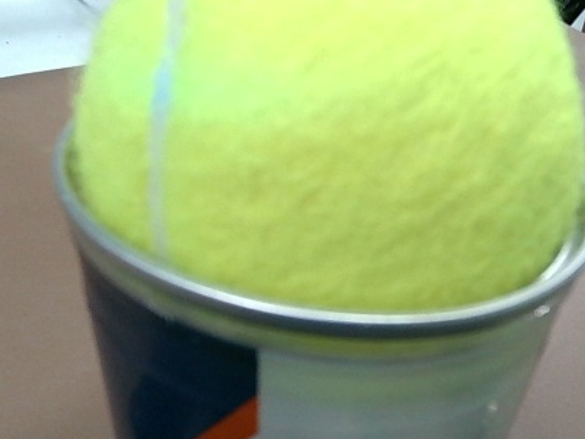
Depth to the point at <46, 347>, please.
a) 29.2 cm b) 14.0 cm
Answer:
a
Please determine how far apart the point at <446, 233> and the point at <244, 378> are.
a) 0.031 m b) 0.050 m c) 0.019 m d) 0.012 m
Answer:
a
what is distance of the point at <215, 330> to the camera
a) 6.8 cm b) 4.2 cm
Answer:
a
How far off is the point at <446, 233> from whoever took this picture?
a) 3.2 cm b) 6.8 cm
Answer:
b
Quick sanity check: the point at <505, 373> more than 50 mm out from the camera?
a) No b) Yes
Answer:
b
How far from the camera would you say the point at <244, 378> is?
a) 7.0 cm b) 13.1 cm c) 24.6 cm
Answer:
a
